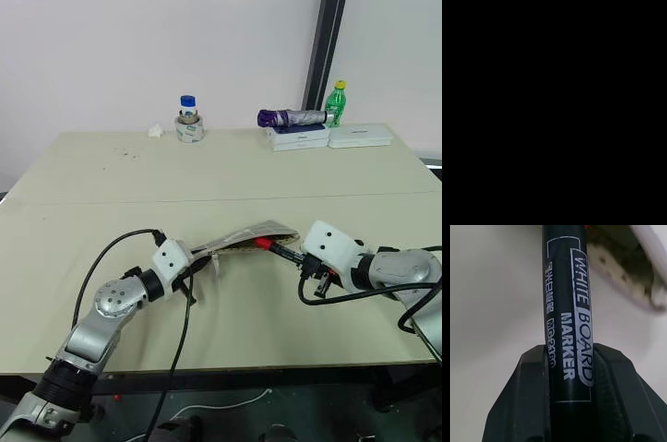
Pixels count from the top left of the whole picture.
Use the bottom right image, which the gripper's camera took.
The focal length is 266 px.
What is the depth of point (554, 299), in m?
0.09
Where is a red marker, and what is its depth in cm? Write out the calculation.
Position in the image: (563, 303)
Opposite edges: (544, 320), (591, 317)
Size in pixels = sqrt((591 - 544)^2 + (320 - 317)^2) = 47 px
Real size: about 1.6 cm
Distance from the camera = focal length * real size / size in pixels = 266 * 1.6 / 47 = 9.1 cm
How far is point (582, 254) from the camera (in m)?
0.10
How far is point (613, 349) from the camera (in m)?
0.09
